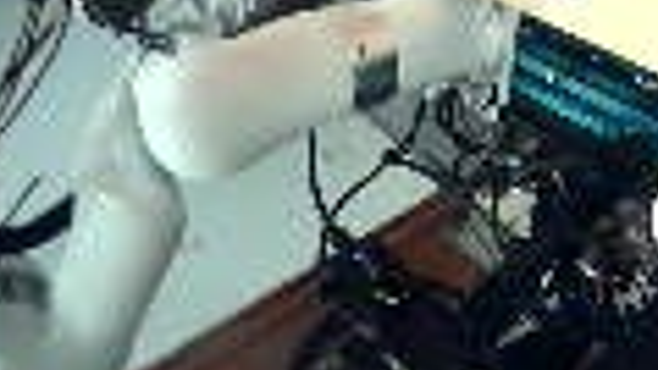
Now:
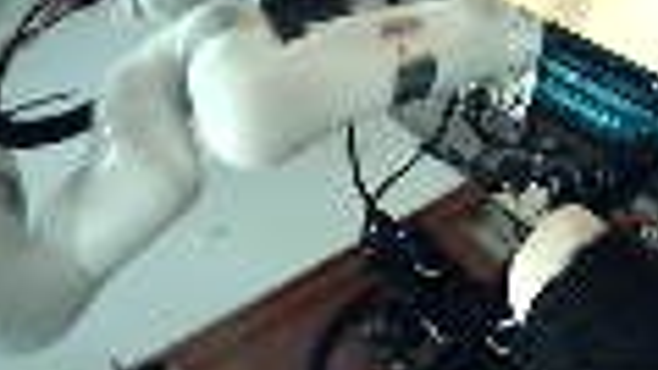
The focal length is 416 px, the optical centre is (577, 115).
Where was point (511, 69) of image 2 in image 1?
[483, 67]
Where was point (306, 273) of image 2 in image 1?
[284, 285]
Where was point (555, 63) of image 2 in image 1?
[531, 59]
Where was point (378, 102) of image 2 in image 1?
[339, 104]
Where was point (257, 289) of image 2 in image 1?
[234, 304]
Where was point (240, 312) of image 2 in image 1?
[218, 327]
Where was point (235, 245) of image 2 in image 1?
[210, 259]
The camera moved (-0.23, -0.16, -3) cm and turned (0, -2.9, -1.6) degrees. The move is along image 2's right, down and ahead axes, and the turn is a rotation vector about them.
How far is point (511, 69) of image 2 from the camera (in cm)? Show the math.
Same point in image 1: (483, 67)
Lens distortion: small
Without the rotation = (483, 67) rotated by (0, 2.9, 1.6) degrees = (506, 65)
Parallax in x = 506 - 511 = -5 px, too small to triangulate
Depth by eye ≈ 46.3 cm
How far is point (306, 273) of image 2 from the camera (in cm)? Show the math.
Same point in image 1: (284, 285)
Lens distortion: too large to triangulate
Depth by eye ≈ 134.5 cm
